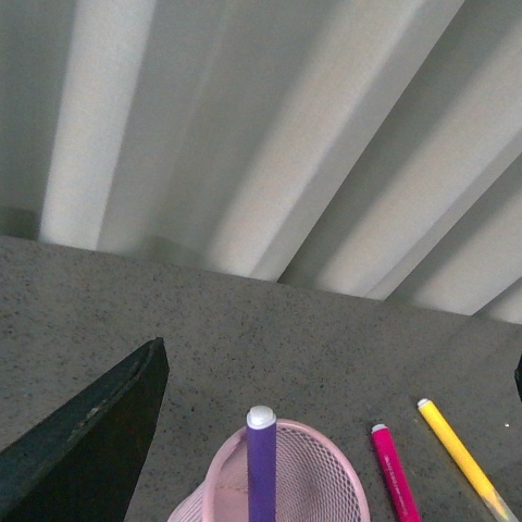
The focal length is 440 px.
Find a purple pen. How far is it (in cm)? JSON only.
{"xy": [261, 421], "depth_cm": 20.8}
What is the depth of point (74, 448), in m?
0.07
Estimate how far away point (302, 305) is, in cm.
48.6
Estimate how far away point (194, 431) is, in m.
0.32
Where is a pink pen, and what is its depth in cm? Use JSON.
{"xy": [394, 475], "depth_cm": 36.3}
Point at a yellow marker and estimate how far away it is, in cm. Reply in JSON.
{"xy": [435, 419], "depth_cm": 44.1}
